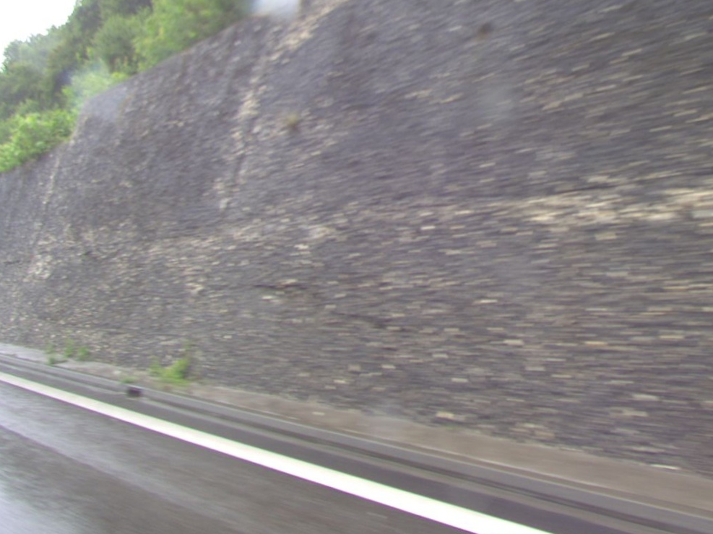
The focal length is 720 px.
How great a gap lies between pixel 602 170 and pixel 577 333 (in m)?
1.42

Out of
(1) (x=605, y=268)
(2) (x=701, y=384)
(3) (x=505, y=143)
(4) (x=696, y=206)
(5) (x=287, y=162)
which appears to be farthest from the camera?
(5) (x=287, y=162)

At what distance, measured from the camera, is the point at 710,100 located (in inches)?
218

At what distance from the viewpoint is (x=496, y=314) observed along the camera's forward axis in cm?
671

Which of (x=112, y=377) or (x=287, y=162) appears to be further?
(x=112, y=377)

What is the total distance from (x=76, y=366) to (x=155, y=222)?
2.96 meters

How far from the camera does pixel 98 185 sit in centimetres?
1684

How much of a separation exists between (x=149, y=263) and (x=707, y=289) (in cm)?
1017

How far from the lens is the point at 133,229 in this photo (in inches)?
562

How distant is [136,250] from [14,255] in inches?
348

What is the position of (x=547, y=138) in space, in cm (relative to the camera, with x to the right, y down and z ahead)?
(182, -120, 672)

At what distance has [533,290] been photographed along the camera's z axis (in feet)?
20.8

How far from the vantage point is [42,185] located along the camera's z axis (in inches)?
825

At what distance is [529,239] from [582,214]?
583 mm

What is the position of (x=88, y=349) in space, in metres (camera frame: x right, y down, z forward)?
(-4.96, 1.51, 14.25)

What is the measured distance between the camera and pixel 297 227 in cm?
978

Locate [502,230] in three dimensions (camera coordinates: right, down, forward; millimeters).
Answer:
(1430, -344, 6918)

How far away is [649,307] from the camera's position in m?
5.48

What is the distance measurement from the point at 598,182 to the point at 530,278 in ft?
3.39

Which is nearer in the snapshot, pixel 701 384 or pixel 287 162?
pixel 701 384

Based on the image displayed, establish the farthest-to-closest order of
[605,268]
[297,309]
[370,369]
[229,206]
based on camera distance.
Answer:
[229,206], [297,309], [370,369], [605,268]

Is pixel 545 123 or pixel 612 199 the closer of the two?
pixel 612 199

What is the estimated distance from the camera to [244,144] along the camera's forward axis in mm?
11866
